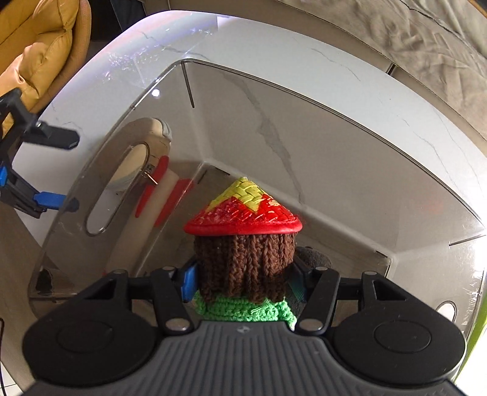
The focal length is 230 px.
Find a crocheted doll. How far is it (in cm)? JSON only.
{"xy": [244, 234], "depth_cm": 10.2}
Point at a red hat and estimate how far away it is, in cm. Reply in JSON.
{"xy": [244, 209], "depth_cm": 11.1}
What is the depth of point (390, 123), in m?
0.303
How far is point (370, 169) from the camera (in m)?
0.147
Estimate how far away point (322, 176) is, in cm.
19.1
